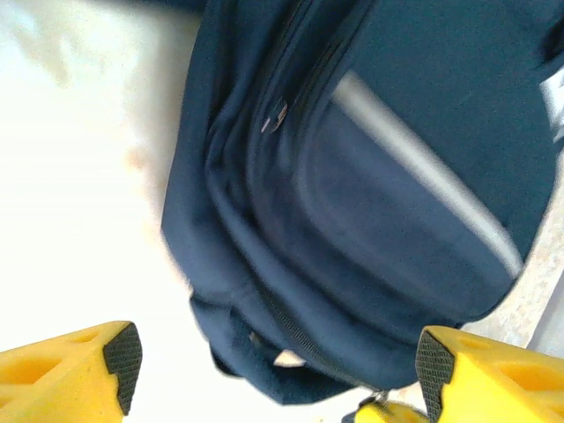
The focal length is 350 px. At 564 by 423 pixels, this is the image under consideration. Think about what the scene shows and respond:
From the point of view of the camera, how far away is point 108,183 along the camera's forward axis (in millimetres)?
195

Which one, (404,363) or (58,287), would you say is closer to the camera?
(58,287)

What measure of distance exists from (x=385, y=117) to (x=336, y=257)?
0.08 metres

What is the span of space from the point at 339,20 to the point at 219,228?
0.12 meters

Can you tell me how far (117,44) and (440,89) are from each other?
0.18 meters

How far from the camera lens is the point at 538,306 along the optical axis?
60.4 cm

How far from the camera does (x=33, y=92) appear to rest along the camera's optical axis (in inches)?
6.59

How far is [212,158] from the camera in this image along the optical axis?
17.6cm

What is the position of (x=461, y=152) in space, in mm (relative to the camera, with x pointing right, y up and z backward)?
(118, 39, -219)

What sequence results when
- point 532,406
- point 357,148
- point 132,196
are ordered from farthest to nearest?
point 132,196 → point 357,148 → point 532,406

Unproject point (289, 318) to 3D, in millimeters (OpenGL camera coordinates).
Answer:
(7, -58, -194)

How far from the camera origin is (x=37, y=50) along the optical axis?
0.538 ft

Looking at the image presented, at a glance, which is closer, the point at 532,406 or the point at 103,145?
the point at 532,406

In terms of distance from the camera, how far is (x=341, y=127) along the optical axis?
167 mm

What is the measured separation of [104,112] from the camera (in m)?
0.18

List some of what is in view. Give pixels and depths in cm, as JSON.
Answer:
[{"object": "bag", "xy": [379, 176], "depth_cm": 18.4}]

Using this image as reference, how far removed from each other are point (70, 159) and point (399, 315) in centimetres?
21.3

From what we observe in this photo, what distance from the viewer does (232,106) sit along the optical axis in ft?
0.56
